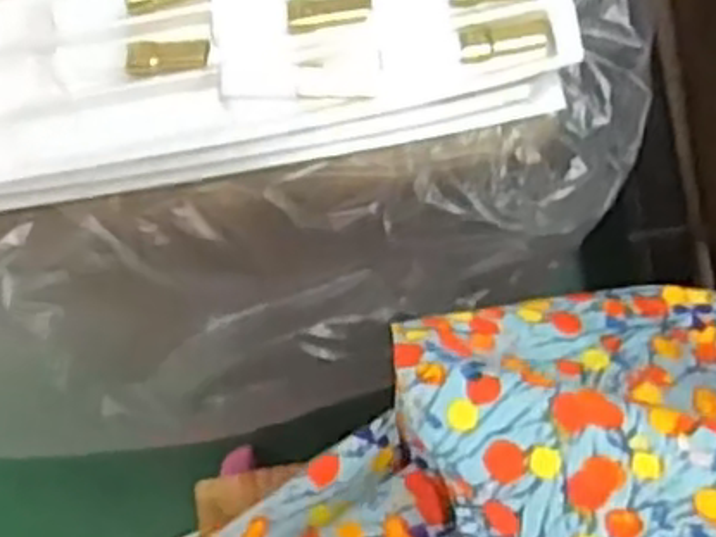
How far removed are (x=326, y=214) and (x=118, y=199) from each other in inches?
4.42

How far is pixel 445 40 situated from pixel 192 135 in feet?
0.424

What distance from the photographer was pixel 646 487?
1.242 ft

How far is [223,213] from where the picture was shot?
55.4 cm

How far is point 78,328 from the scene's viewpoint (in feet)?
1.818

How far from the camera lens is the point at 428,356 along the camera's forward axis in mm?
405

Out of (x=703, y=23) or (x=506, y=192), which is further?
(x=703, y=23)

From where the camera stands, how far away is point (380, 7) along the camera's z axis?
494mm

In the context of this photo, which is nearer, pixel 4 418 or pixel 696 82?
pixel 4 418

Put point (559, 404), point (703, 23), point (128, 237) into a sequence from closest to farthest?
point (559, 404) < point (128, 237) < point (703, 23)

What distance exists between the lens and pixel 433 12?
495mm

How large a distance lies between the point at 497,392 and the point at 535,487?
0.116ft

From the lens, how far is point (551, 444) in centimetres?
38.4

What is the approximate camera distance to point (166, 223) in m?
0.549

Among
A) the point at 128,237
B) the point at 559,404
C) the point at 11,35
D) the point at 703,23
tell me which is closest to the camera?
the point at 559,404

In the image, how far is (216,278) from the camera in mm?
575

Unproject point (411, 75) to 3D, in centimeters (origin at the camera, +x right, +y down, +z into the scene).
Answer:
(2.5, -9.1, 49.7)

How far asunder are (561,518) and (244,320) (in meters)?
0.254

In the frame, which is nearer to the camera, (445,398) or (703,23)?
(445,398)

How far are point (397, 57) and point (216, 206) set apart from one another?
12.7 centimetres

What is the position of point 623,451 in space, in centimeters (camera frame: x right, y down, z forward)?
(9.1, 6.3, 37.9)

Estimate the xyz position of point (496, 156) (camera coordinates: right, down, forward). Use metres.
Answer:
(0.070, -0.058, 0.550)

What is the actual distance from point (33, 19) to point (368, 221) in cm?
20.8
